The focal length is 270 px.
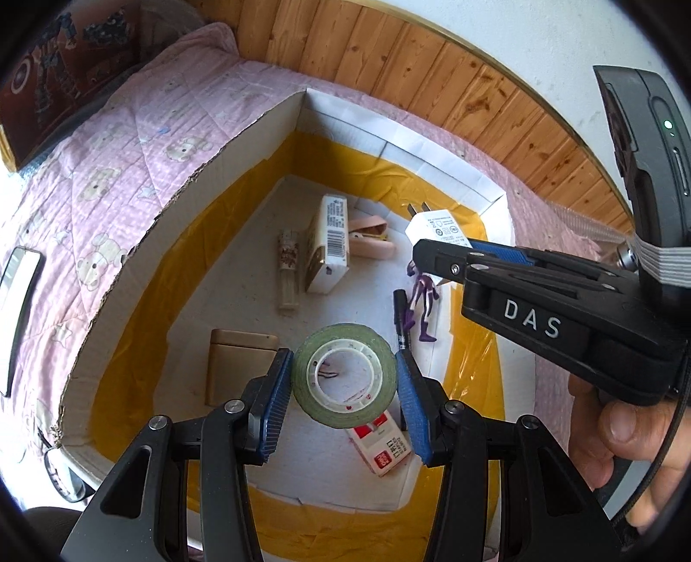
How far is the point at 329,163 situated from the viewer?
25.5 cm

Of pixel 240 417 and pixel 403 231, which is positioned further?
pixel 403 231

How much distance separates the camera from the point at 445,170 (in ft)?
0.729

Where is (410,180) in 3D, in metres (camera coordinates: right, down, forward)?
(0.069, -0.106, 0.247)

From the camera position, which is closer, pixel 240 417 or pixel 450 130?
pixel 240 417

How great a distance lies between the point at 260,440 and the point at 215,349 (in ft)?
0.333

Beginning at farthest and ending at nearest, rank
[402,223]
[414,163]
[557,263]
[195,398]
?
[402,223], [414,163], [195,398], [557,263]

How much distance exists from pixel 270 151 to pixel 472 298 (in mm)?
198

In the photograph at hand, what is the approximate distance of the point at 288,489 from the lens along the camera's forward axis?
15.9 centimetres

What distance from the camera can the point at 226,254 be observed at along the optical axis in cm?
22.0

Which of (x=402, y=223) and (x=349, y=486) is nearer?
(x=349, y=486)

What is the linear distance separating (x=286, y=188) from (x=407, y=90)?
423 millimetres

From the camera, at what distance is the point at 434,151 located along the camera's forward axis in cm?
21.2

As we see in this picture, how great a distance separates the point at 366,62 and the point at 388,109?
0.405ft

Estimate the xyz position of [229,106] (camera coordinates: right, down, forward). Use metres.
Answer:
(-0.184, -0.294, 0.333)

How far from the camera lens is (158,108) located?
0.290m

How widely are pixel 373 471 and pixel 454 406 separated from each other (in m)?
0.145

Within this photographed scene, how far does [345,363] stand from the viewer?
221 mm

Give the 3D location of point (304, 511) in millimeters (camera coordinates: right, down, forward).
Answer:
(-26, 159, 138)

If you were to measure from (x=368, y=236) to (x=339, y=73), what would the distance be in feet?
1.524

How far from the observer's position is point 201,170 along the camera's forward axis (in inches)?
4.52

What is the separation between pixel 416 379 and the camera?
0.307ft

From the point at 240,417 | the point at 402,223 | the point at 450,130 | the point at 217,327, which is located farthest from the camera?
the point at 450,130
